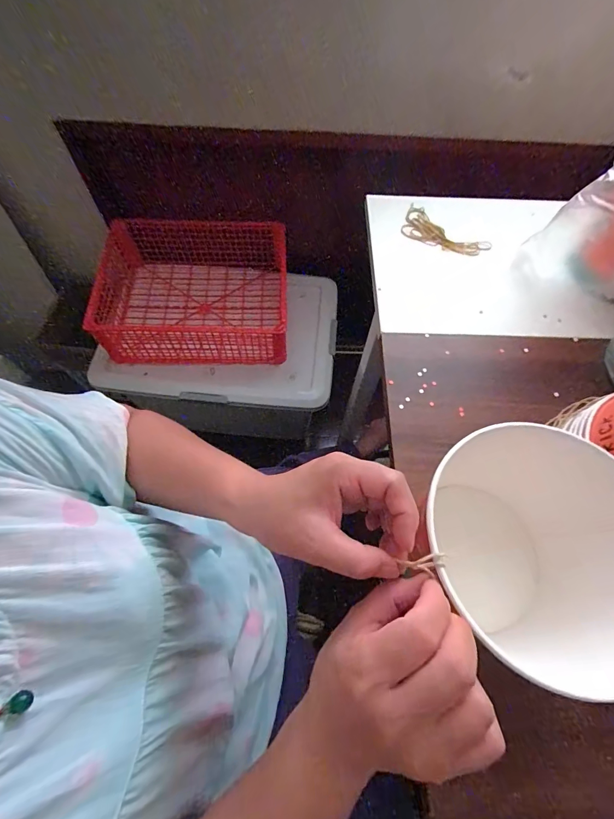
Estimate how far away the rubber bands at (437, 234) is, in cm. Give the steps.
Endpoints: (404, 219), (488, 251)
Physical size: about 13.8 cm
Size in the image = sqrt((488 - 404)^2 + (251 - 219)^2) = 90 px
Focal length: about 360 px
Distance = focal length * physical size / size in the image = 360 * 13.8 / 90 = 55.2 cm
